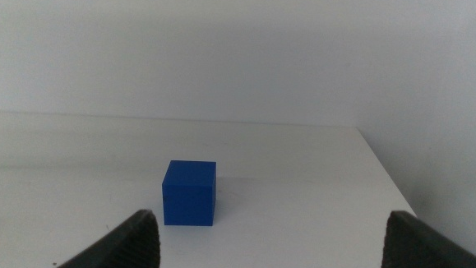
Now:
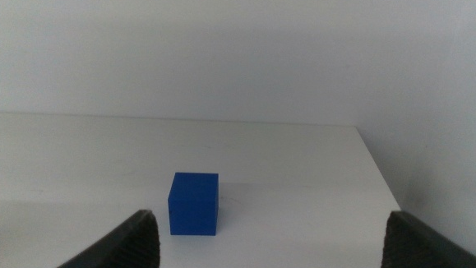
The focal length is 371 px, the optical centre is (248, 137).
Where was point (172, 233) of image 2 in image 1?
[166, 222]
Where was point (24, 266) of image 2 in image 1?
[7, 254]
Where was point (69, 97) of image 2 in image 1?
[65, 96]
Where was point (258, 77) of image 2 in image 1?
[257, 76]
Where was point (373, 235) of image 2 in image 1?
[379, 227]
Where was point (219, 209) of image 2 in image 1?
[217, 201]
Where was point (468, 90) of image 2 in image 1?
[471, 85]
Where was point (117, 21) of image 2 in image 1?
[116, 18]
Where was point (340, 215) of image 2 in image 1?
[344, 208]
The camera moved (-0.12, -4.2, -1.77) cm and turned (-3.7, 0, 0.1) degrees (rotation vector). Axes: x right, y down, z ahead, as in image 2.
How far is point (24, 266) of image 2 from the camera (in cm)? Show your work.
In image 1: (7, 254)
Lens distortion: small
Corrected for the turn = (7, 254) rotated by (3.7, 0, -0.1) degrees = (12, 229)
Disparity in y = 229 − 266 = -37 px
Pixels from centre = 229 − 137 = 92 px
Depth = (focal length × move down − pixels from centre × move ahead) / disparity = (371 × (-4.2) − 92 × (-1.77)) / (-37) = (-1558.2 − (-162.84)) / (-37) = -1395.36 / (-37) = 37.7 cm
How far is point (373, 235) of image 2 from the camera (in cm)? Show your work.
In image 1: (379, 227)
Lens distortion: small
Corrected for the turn = (379, 227) rotated by (3.7, 0, -0.1) degrees = (377, 202)
Disparity in y = 202 − 235 = -33 px
Pixels from centre = 202 − 137 = 65 px
Depth = (focal length × move down − pixels from centre × move ahead) / disparity = (371 × (-4.2) − 65 × (-1.77)) / (-33) = (-1558.2 − (-115.05)) / (-33) = -1443.15 / (-33) = 43.7 cm
